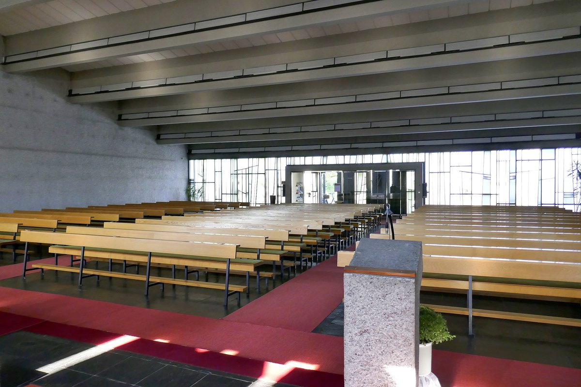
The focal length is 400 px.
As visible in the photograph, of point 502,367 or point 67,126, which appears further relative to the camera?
point 67,126

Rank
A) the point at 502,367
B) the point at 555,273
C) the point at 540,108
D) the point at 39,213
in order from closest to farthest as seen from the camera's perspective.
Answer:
the point at 502,367, the point at 555,273, the point at 39,213, the point at 540,108

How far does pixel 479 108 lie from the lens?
12109mm

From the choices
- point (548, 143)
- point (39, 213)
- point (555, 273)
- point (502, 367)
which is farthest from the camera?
point (548, 143)

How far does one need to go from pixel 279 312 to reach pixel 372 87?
7744mm

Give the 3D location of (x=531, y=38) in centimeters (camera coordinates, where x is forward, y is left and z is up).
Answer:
(679, -409, 263)

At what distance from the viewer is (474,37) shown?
7199 millimetres

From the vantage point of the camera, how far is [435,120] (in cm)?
1341

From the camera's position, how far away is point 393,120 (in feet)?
44.5

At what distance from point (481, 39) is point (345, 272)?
6850mm

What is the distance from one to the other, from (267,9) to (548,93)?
22.1ft

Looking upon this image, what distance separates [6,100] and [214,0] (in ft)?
24.6

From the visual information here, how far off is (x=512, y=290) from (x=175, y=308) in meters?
3.27

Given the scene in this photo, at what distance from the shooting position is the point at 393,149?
697 inches

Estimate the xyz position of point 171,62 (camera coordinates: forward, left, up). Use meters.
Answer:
(10.32, 3.08, 3.38)

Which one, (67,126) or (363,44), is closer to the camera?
(363,44)

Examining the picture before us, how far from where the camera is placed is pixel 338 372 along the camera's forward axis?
8.77 ft

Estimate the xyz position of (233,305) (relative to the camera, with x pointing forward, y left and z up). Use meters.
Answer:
(4.36, 0.62, -1.22)

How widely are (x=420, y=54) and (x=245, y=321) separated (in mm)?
6160

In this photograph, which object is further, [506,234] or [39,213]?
[39,213]

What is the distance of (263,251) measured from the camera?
226 inches

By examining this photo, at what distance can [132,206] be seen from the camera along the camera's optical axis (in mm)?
13195

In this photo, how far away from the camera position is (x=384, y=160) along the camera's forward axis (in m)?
18.0
